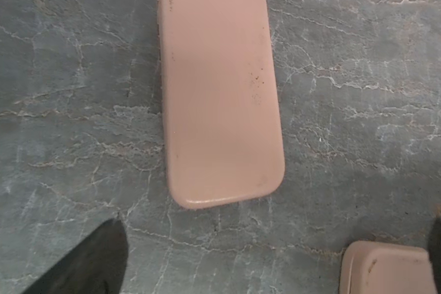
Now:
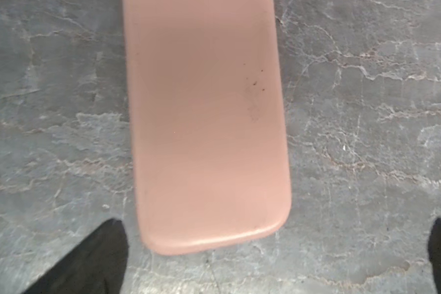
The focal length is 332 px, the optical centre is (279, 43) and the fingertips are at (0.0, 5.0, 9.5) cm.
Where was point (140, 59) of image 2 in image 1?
[174, 57]
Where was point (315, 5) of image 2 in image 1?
[295, 30]
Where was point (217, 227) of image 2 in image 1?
[230, 187]
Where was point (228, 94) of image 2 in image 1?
[237, 83]
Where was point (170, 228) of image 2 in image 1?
[194, 187]
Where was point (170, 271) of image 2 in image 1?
[185, 238]
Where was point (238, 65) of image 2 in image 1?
[244, 64]
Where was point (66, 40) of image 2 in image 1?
[109, 49]
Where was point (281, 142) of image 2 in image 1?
[277, 123]
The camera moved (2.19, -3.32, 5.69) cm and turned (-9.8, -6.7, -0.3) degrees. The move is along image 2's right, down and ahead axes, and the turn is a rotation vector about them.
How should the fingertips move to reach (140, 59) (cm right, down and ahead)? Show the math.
In image 1: (174, 57)
Lens distortion: small
Corrected for the turn = (174, 57) rotated by (9.8, 6.7, 0.3) degrees = (215, 0)
Parallax in x = 215 - 140 = 75 px
Pixels from centre = 215 - 279 = -64 px
Depth = (focal length * move right - pixels from centre * move ahead) / parallax = (332 * 2.19 - (-64) * 5.69) / 75 = (727.08 - (-364.16)) / 75 = 1091.24 / 75 = 14.5 cm
Right of the camera = (x - centre x) * depth / focal length = (140 - 279) * 14.5 / 332 = -6.1 cm
Down from the camera = (y - centre y) * depth / focal length = (59 - 43) * 14.5 / 332 = 0.7 cm
Offset = (right, down, depth) - fingertips = (-6.1, 0.7, 14.5) - (0.0, 5.0, 9.5) = (-6.1, -4.3, 5.0) cm
Would the fingertips close on that exact spot? no
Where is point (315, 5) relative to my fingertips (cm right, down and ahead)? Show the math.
In image 1: (295, 30)
Lens distortion: small
Corrected for the turn = (295, 30) rotated by (9.8, 6.7, 0.3) degrees = (335, -28)
Parallax in y = -28 - 5 = -33 px
Pixels from centre = -28 - 43 = -71 px
Depth = (focal length * move down - pixels from centre * move ahead) / parallax = (332 * (-3.32) - (-71) * 5.69) / (-33) = (-1102.24 - (-403.99)) / (-33) = -698.25 / (-33) = 21.2 cm
Right of the camera = (x - centre x) * depth / focal length = (315 - 279) * 21.2 / 332 = 2.3 cm
Down from the camera = (y - centre y) * depth / focal length = (5 - 43) * 21.2 / 332 = -2.4 cm
Offset = (right, down, depth) - fingertips = (2.3, -2.4, 21.2) - (0.0, 5.0, 9.5) = (2.3, -7.4, 11.7) cm
Would the fingertips close on that exact spot? no
